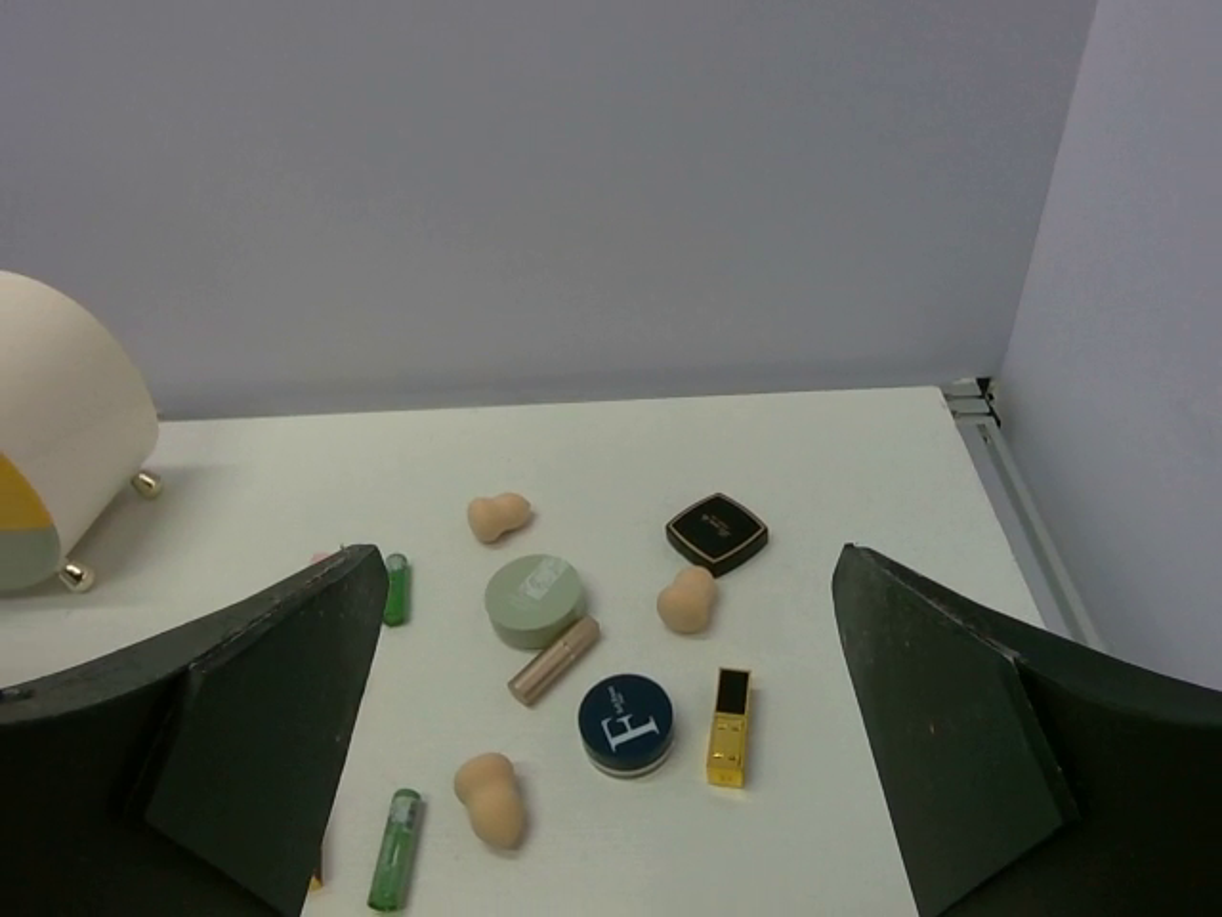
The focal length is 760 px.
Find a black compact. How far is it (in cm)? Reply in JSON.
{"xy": [715, 533], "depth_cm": 62.0}
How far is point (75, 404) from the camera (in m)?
0.63
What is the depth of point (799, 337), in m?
0.78
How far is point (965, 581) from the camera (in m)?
0.58
